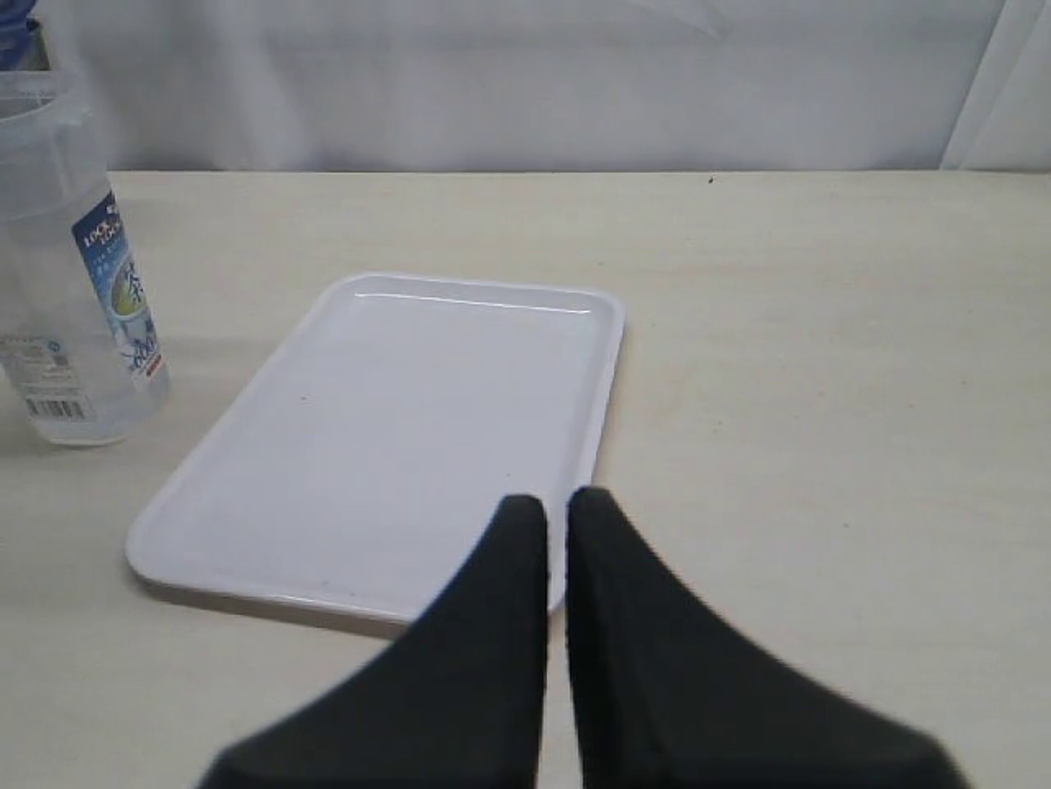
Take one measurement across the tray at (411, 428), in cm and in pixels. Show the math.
True span: about 20.0 cm
Edges: (225, 412), (592, 477)
Span in the image = sqrt((592 - 225)^2 + (477 - 412)^2) = 373 px
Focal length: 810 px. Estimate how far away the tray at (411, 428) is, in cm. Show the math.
Depth = focal length * true span / span in the image = 810 * 20.0 / 373 = 43.4 cm
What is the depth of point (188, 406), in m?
0.45
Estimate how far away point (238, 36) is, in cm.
67.3
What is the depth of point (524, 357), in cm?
47.9
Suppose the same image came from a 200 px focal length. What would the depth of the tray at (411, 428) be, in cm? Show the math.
Depth = focal length * true span / span in the image = 200 * 20.0 / 373 = 10.7 cm
